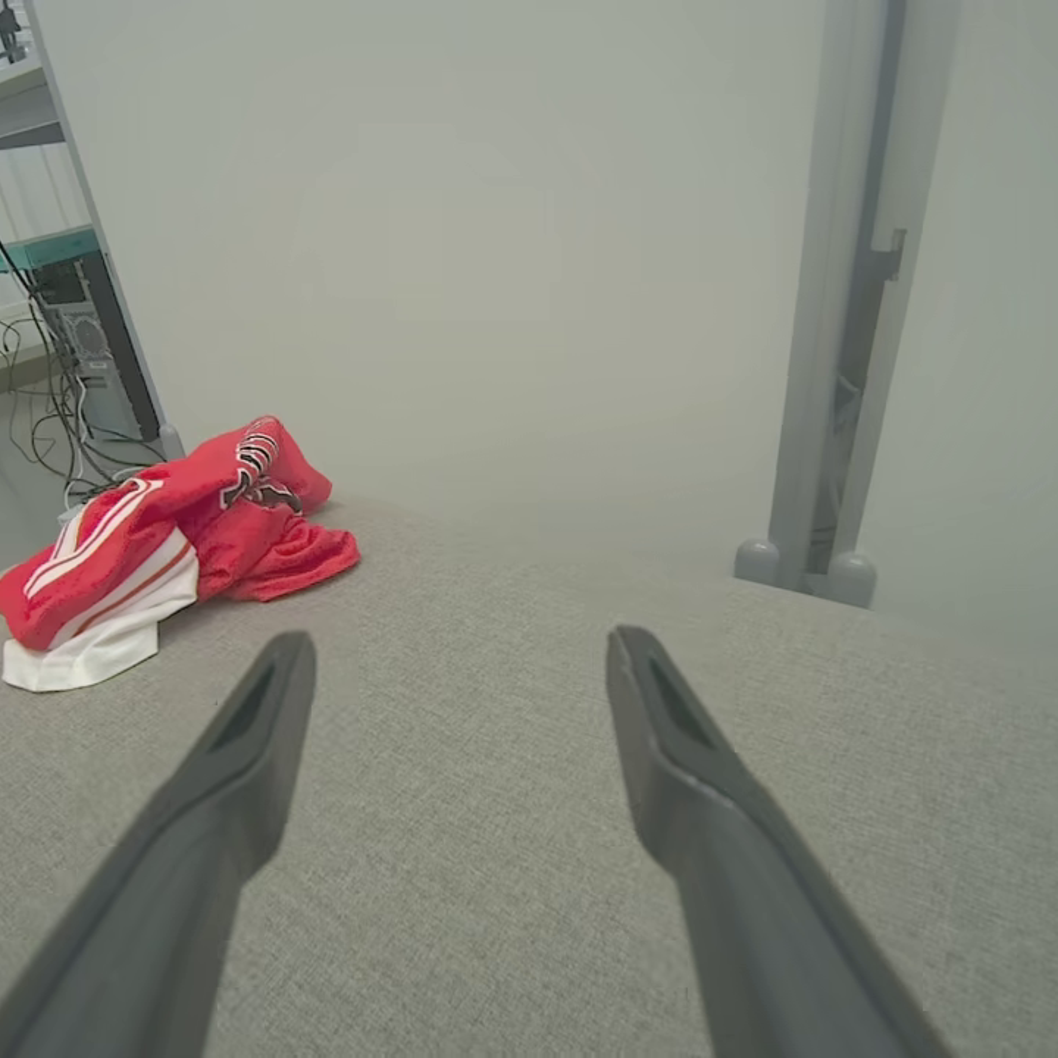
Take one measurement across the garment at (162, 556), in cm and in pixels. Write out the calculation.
Physical size ≈ 23.2 cm
Edge pixels: (6, 626), (331, 482)
Size in the image = √((331 − 6)² + (626 − 482)²) = 355 px
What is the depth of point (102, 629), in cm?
37.9
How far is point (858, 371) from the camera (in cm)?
56.2
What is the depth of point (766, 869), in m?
0.069
